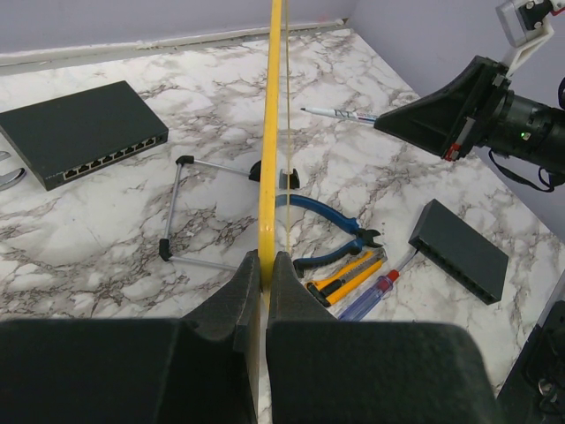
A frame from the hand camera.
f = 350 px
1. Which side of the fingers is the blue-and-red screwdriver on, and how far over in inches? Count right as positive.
4
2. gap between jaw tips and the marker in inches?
12
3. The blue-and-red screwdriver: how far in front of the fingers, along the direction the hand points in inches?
4
